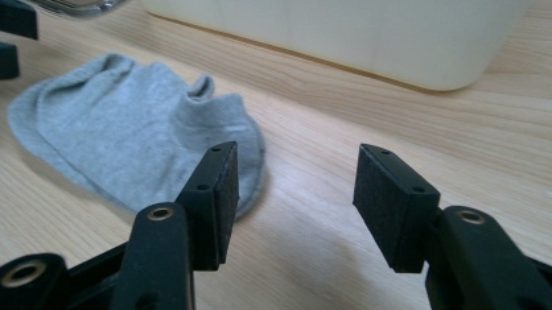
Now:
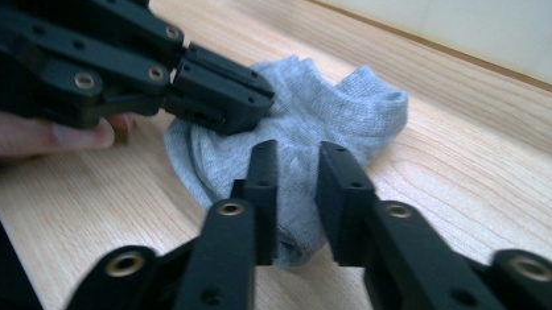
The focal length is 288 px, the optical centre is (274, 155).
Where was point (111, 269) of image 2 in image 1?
on the gripper
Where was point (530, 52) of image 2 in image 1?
[284, 33]
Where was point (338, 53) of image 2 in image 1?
[170, 54]
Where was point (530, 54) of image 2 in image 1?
[285, 35]
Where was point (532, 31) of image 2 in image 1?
[276, 19]
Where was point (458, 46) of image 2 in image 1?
[251, 36]
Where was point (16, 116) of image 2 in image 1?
out of view
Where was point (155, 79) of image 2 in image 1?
moved
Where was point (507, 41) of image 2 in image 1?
[270, 28]
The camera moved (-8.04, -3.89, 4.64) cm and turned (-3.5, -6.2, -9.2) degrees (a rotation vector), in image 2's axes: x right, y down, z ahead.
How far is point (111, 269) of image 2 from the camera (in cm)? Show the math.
In image 1: it moves with the camera, so can't triangulate
Depth by eye ~ 5.5 cm
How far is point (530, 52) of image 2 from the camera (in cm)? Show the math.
In image 1: (284, 33)
Lens distortion: small
Without the rotation = (284, 33) rotated by (3.5, 6.2, 9.2) degrees = (338, 16)
Disparity in x = 338 - 530 = -192 px
Pixels from centre = 338 - 274 = 64 px
Depth = (focal length * move right - pixels from centre * move ahead) / disparity = (288 * (-8.04) - 64 * 4.64) / (-192) = (-2315.52 - 296.96) / (-192) = -2612.48 / (-192) = 13.6 cm
